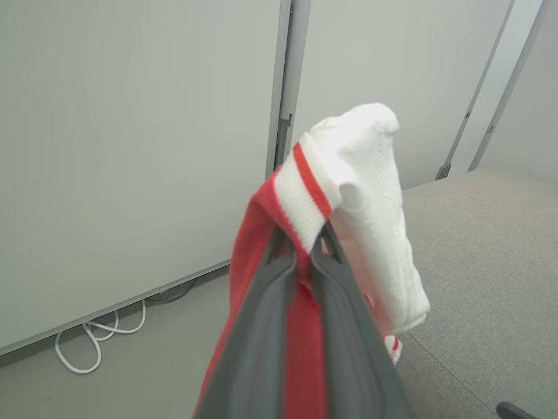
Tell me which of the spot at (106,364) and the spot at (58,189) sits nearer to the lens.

spot at (58,189)

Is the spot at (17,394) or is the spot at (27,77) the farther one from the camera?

spot at (17,394)

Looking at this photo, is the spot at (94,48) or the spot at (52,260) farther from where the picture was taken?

spot at (52,260)

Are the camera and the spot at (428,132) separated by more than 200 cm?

nope

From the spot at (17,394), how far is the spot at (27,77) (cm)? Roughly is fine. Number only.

62

